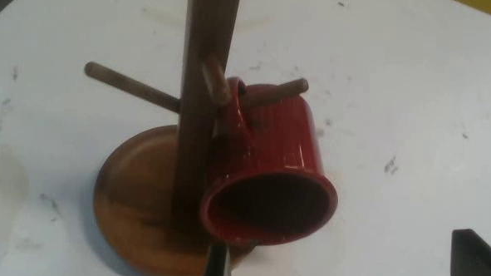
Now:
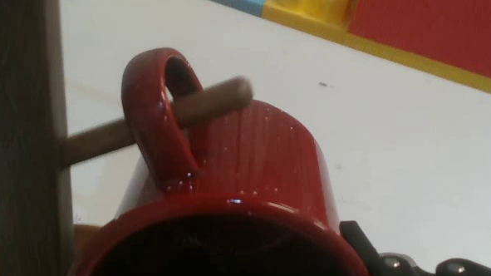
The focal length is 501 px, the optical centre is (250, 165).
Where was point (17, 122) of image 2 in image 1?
[206, 102]
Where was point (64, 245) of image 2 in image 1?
[211, 150]
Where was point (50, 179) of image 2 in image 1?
[213, 123]
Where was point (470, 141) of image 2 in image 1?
[453, 52]
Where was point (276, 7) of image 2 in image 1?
out of view
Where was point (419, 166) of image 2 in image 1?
[410, 75]
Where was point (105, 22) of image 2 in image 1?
out of view
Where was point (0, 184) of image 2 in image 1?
[190, 125]
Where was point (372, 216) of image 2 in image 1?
[372, 115]
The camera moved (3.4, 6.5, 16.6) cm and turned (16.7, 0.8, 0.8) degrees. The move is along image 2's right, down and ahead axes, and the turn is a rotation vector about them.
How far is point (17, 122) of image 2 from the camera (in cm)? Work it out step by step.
Match in image 1: (206, 102)
Lens distortion: small
With the camera's turn undone = (206, 102) rotated by (-16.7, -0.8, -0.8) degrees = (199, 250)
Parallax in x = 199 - 17 = 182 px
Pixels from centre = 199 - 250 = -51 px
Depth = (focal length * move right - pixels from centre * move ahead) / parallax = (501 * 3.4 - (-51) * 16.6) / 182 = (1703.4 - (-846.6)) / 182 = 2550 / 182 = 14.0 cm
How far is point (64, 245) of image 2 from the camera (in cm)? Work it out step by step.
Match in image 1: (211, 150)
Lens distortion: small
With the camera's turn undone = (211, 150) rotated by (-16.7, -0.8, -0.8) degrees = (203, 300)
Parallax in x = 203 - 64 = 139 px
Pixels from centre = 203 - 250 = -47 px
Depth = (focal length * move right - pixels from centre * move ahead) / parallax = (501 * 3.4 - (-47) * 16.6) / 139 = (1703.4 - (-780.2)) / 139 = 2483.6 / 139 = 17.9 cm
